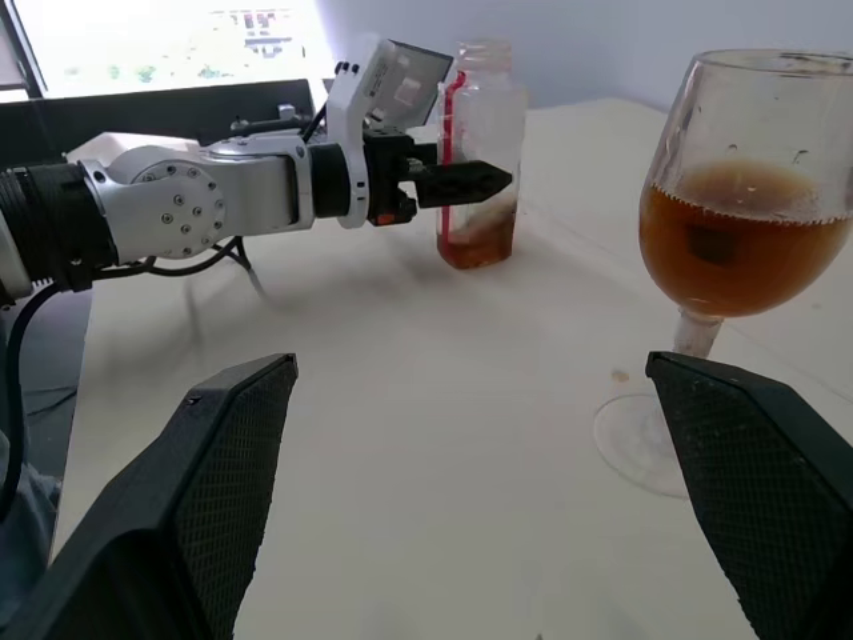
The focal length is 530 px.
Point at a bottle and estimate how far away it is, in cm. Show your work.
Position in the image: (481, 106)
Edge pixels: (478, 266), (484, 41)
Apparent span = sqrt((484 - 478)^2 + (266 - 41)^2) = 225 px
Actual span: about 15.0 cm
Distance from the camera = focal length * actual span / apparent span = 530 * 15.0 / 225 = 35.3 cm
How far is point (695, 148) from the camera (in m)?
0.176
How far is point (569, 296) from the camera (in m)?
0.355
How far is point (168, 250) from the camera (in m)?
0.296
